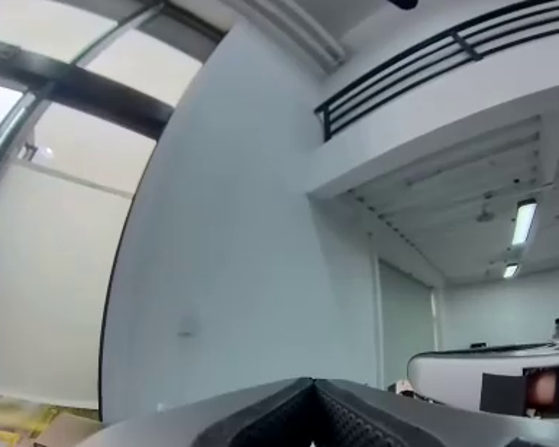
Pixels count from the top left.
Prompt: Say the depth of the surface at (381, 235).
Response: 243.6 centimeters or so.

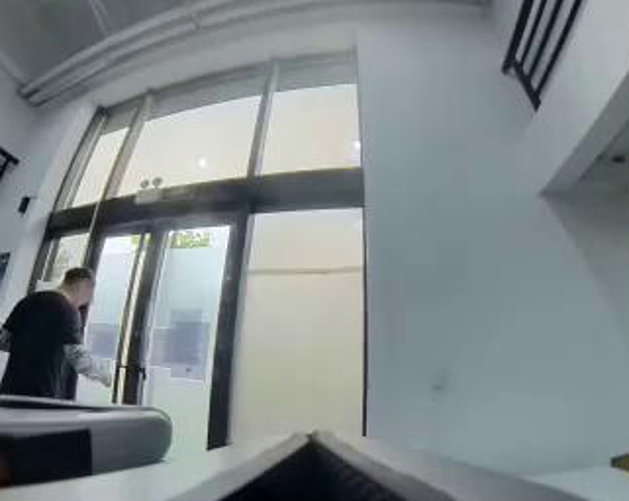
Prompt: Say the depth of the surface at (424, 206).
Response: 171.8 centimeters or so.

